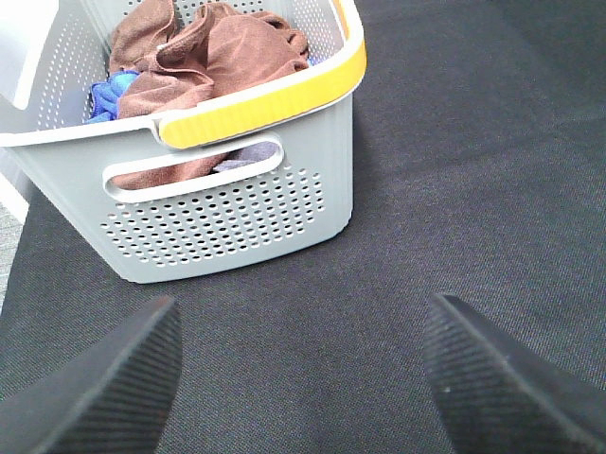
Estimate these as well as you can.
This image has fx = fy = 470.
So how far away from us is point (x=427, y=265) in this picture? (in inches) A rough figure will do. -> 16 in
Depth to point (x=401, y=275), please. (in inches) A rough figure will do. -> 16 in
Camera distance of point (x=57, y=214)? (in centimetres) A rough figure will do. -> 50 cm
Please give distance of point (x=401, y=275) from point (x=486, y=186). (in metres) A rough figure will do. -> 0.13 m
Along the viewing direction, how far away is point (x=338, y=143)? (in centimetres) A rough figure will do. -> 35 cm
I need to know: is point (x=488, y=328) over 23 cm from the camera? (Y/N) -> N
